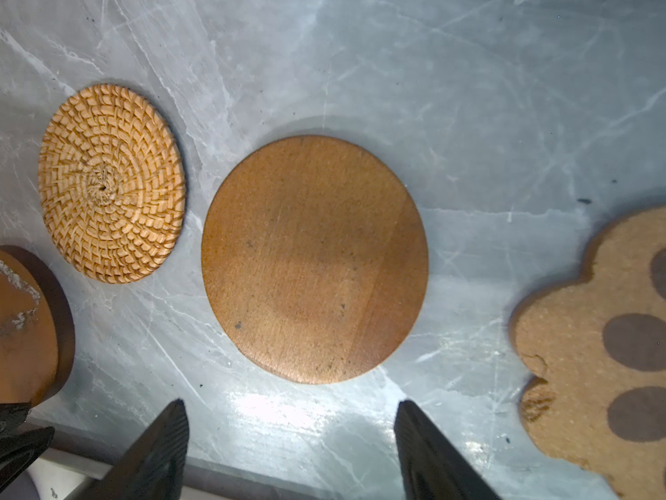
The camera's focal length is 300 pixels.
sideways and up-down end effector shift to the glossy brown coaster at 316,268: Right: 0.3in / up: 0.7in.
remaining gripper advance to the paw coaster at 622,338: 1.0in.
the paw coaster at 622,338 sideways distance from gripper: Right: 4.9in.
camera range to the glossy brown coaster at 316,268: 5.5in.
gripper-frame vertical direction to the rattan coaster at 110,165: Up.
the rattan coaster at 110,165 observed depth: 6.8in.
